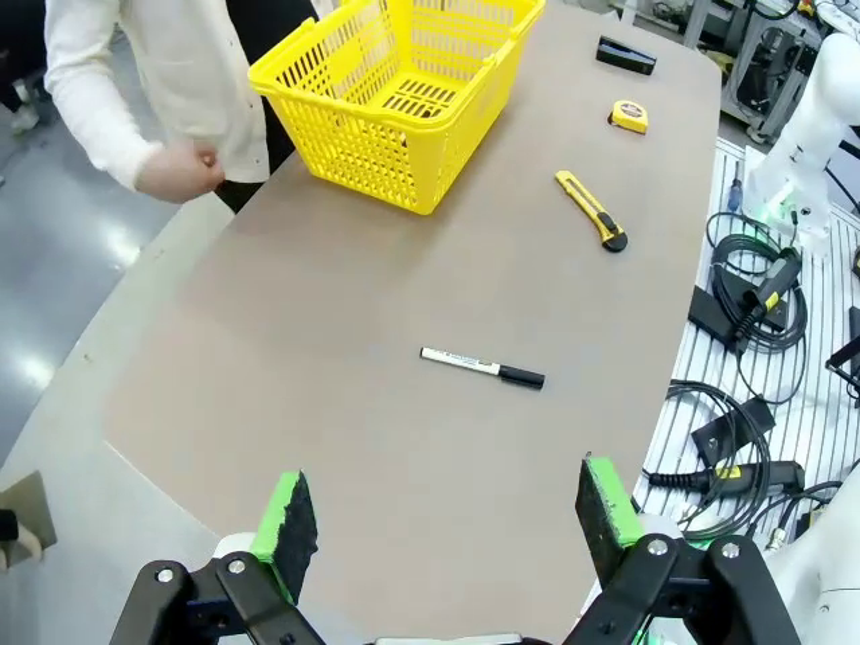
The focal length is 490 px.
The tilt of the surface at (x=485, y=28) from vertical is 13°.
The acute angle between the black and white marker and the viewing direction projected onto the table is 71°.
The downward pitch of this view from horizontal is 63°.
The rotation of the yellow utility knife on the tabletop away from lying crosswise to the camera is 65°.
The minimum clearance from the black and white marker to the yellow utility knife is 200 mm.
